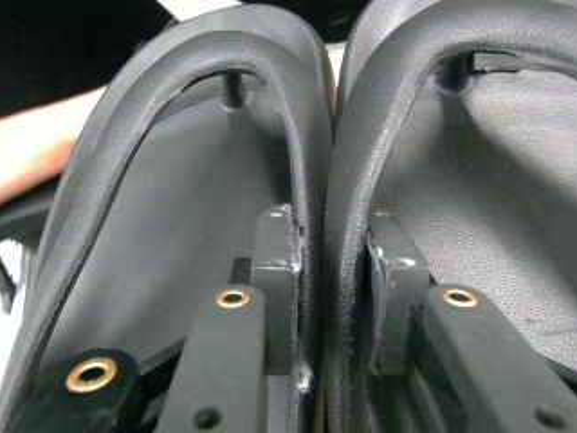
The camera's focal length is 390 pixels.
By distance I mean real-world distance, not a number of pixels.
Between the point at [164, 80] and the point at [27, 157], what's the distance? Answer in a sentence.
That's roughly 32.7 centimetres.

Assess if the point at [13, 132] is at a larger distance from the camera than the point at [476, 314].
yes

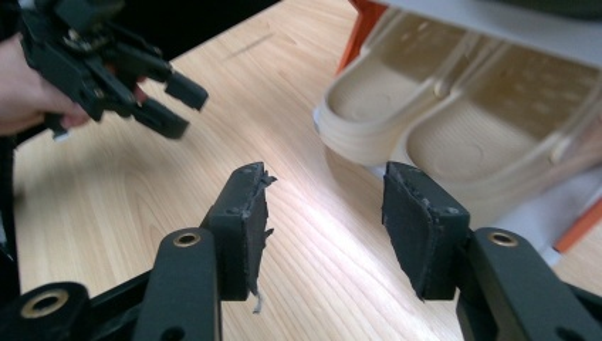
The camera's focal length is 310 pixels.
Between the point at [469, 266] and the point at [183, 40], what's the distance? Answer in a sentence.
That's roughly 59.8 centimetres.

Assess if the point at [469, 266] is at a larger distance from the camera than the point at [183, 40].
no

